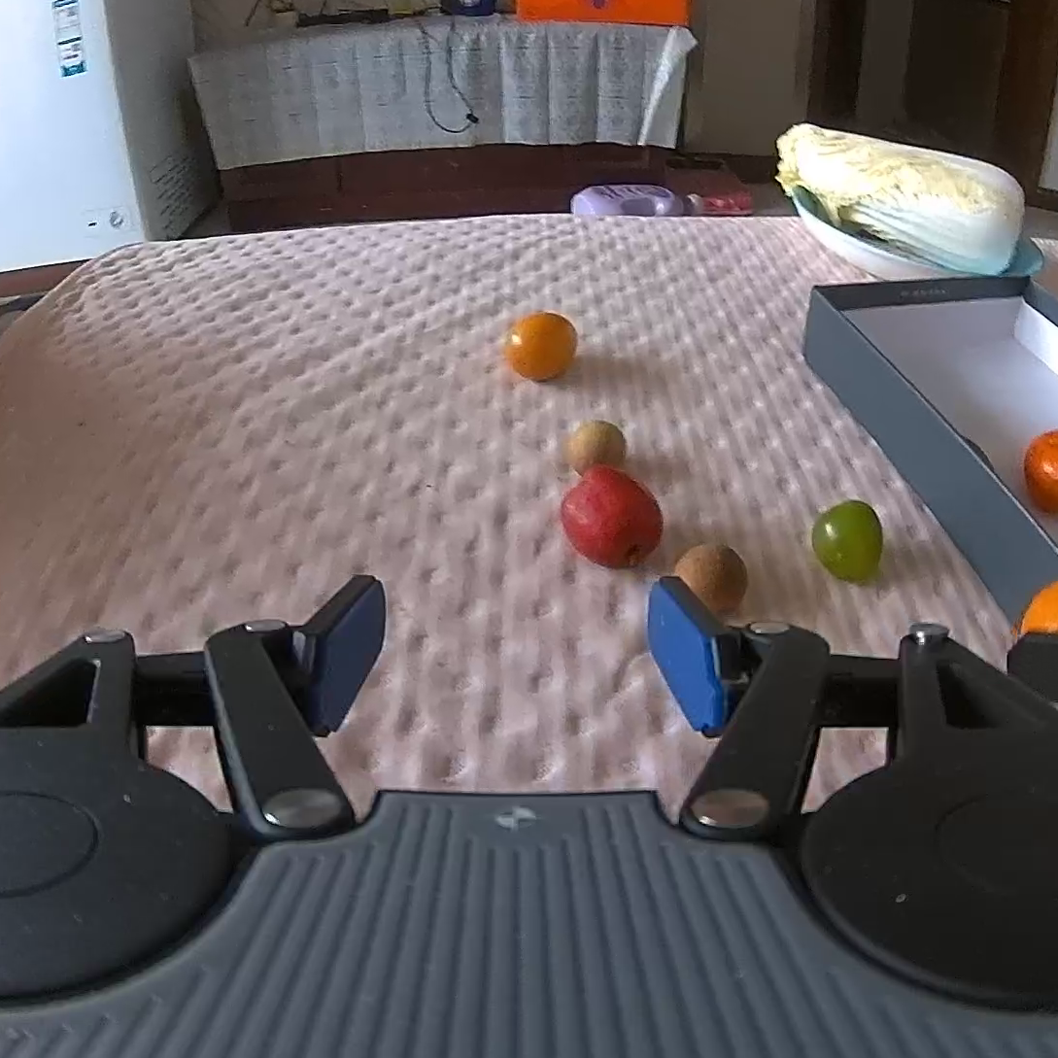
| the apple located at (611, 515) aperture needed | 3.6 centimeters |
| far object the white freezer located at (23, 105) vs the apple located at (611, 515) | the white freezer |
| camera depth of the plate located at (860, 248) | 42.5 centimeters |
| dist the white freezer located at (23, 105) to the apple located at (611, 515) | 180.7 centimeters |
